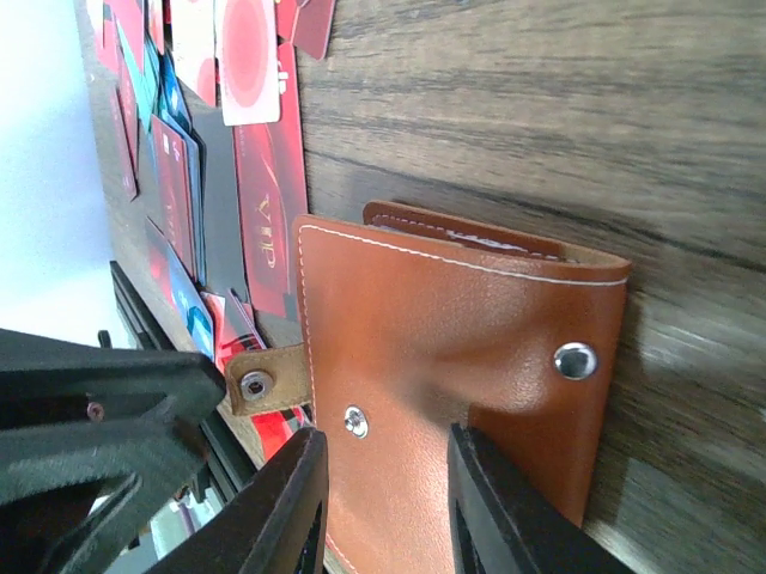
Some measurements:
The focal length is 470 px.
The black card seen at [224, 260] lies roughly 16.9 cm from the fingertips.
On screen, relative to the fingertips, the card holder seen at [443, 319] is higher.
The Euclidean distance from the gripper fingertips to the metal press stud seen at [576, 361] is 4.3 cm.
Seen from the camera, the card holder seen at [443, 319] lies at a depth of 9.1 cm.
